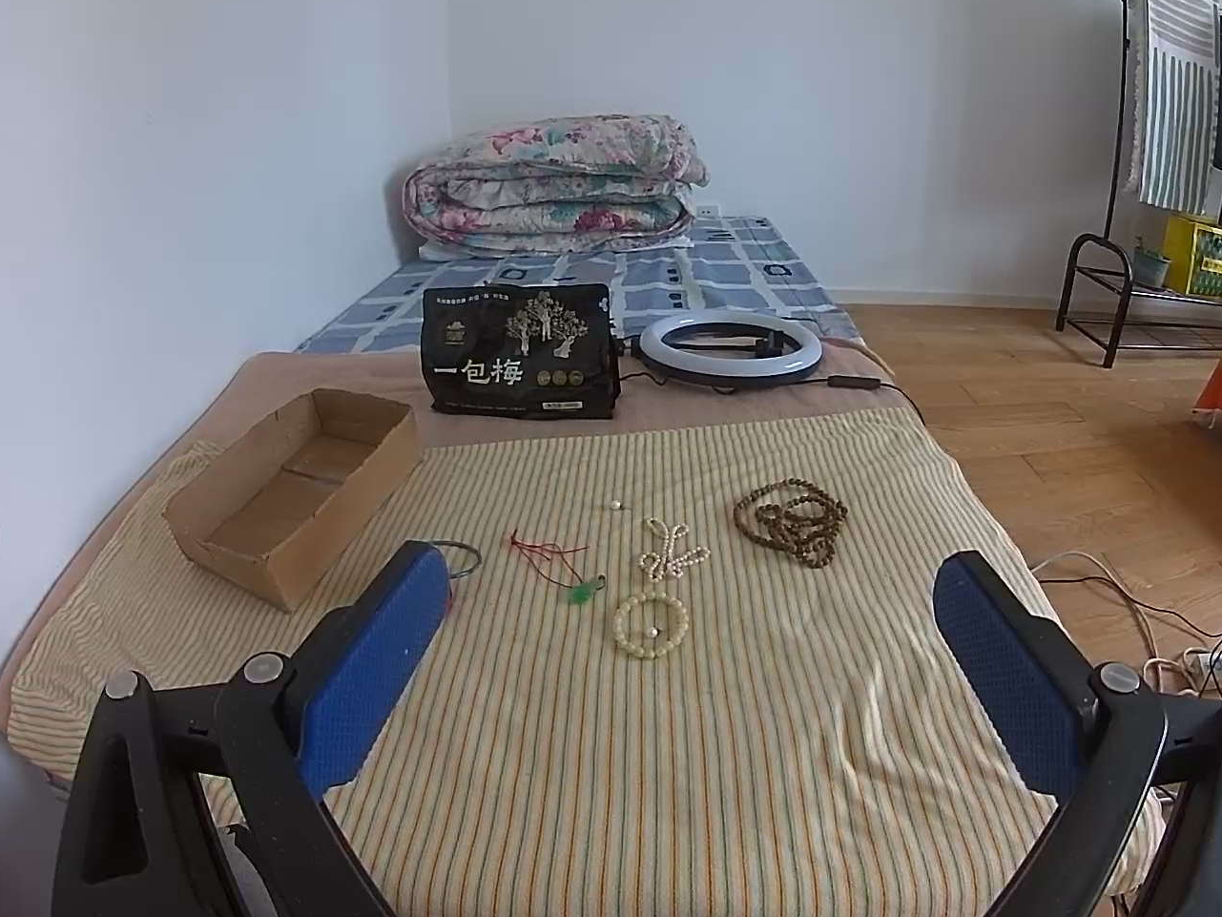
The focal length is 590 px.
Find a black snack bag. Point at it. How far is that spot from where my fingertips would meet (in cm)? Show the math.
Where the fingertips would meet: at (690, 538), depth ≈ 12.9 cm
Black snack bag: at (519, 352), depth ≈ 66.5 cm
Forward = object depth - fingertip depth = 66.5 - 12.9 = 53.6 cm
Right of the fingertips ≈ -19.4 cm
Down from the fingertips ≈ -6.4 cm
Total distance = √(forward² + right² + down²) = √(53.6² + (-19.4)² + (-6.4)²) = 57.4 cm
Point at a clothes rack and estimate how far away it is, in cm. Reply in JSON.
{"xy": [1128, 292], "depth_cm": 144.1}
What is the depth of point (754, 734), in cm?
32.0
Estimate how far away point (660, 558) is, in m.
0.466
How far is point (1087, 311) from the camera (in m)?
1.942
